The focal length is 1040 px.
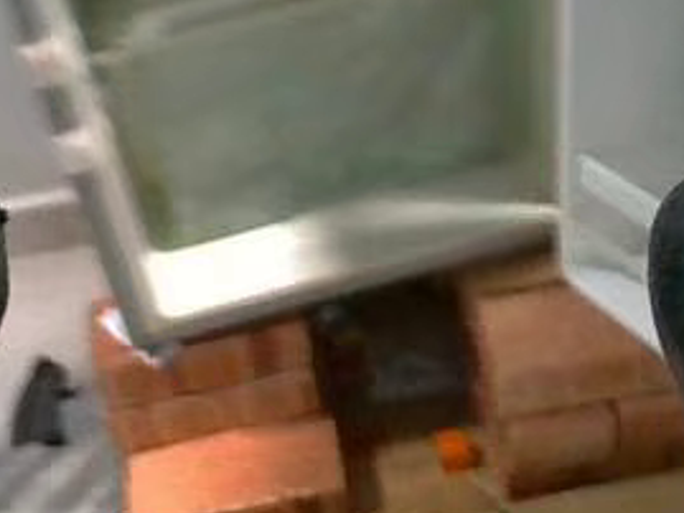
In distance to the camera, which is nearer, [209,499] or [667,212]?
[667,212]

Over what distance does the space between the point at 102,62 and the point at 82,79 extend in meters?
0.065

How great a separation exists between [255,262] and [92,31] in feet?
0.856

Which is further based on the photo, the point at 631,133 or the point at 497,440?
the point at 497,440

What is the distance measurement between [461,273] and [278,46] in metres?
0.278

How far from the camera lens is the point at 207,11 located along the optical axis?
0.833m

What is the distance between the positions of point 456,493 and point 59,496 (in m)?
0.409

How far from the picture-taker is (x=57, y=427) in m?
1.147

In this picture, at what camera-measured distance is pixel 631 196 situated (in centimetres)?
73.8

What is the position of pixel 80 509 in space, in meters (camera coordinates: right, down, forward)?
(-0.273, 0.261, 1.069)

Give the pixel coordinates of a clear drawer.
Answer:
[293, 69]

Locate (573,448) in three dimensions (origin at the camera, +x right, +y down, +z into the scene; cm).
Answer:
(20.2, 16.9, 95.1)

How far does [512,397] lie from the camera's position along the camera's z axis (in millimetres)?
911

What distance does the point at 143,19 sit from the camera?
2.717 ft

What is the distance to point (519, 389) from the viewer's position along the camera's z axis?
35.76 inches

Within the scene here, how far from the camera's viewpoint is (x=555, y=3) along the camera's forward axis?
2.279ft

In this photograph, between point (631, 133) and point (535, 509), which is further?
point (535, 509)

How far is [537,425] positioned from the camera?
3.058ft
